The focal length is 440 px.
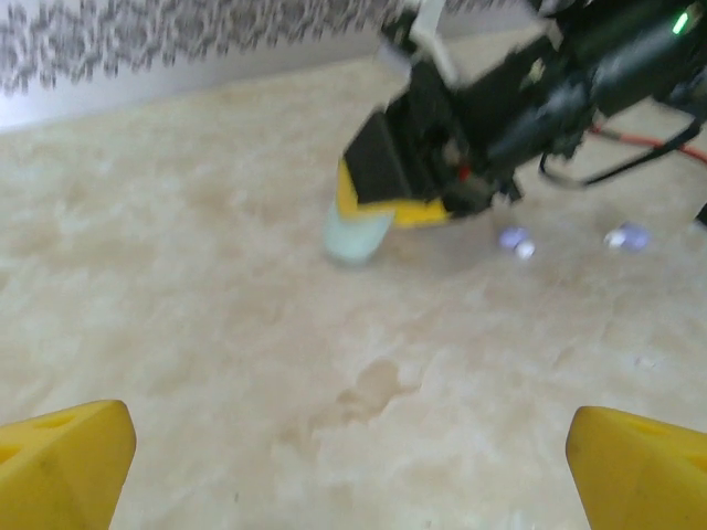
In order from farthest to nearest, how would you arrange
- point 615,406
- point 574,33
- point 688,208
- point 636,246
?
point 688,208
point 636,246
point 615,406
point 574,33

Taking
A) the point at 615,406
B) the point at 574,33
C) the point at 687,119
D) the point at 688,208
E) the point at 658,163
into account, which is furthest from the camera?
the point at 687,119

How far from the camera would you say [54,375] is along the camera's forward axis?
245mm

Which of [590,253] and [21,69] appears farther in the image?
[21,69]

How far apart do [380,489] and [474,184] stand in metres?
0.163

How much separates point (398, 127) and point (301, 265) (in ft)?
0.381

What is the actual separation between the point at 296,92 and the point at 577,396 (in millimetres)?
424

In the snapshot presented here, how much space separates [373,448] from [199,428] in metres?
0.091

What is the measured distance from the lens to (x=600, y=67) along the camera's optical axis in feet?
0.642

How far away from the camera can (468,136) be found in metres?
0.224

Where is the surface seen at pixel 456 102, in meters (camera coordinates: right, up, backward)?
(0.059, 0.089, -0.232)

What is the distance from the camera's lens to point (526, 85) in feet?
0.692

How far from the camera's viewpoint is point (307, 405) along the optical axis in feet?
0.764

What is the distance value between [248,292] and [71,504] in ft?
0.713

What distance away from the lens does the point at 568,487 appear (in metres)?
0.203

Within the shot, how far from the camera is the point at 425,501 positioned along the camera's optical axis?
0.655 ft

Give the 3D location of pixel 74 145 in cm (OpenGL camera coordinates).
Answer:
(-26.6, 12.1, -42.1)

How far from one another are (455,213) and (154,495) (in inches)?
8.98

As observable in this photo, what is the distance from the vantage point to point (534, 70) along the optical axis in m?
0.210

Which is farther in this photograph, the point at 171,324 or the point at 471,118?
the point at 171,324

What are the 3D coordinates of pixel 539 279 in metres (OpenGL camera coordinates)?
(0.133, -0.008, -0.297)

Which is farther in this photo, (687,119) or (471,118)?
(687,119)

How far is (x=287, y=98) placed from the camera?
1.606ft
